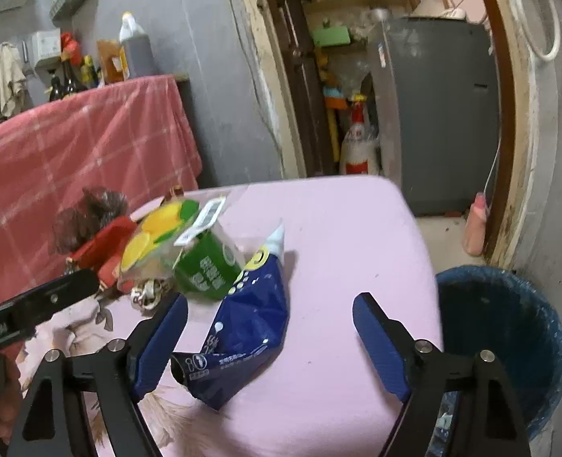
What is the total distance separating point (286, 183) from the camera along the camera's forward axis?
0.360 m

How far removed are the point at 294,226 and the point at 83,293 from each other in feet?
0.655

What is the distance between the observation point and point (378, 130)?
1341mm

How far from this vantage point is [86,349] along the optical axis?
0.142 meters

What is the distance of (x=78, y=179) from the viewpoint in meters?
0.301

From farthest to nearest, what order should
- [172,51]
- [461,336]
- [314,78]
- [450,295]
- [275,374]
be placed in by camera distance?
[314,78], [172,51], [461,336], [450,295], [275,374]

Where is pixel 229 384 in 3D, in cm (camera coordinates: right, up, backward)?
(-2.6, -8.1, -10.8)

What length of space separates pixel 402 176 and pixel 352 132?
573 mm

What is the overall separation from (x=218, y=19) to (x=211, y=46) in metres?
0.081

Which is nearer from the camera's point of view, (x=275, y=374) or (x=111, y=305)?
(x=275, y=374)

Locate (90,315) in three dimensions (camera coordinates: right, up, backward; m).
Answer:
(-0.187, -0.087, -0.180)

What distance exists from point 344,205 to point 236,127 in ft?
1.544

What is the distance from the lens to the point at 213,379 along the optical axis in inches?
3.95

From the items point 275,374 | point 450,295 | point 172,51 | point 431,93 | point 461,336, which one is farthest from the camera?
point 431,93

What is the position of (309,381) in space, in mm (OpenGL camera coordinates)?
(16, -81, -112)

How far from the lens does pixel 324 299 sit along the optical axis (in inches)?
6.37

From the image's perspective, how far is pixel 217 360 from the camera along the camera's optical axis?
106 mm

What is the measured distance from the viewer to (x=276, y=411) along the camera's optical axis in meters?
0.100

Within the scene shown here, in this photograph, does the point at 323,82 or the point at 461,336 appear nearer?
the point at 461,336

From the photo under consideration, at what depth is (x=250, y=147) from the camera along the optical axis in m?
0.649

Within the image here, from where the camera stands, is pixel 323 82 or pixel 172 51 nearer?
pixel 172 51

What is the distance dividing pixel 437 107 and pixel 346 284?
3.035ft

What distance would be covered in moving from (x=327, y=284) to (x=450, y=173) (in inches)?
38.79
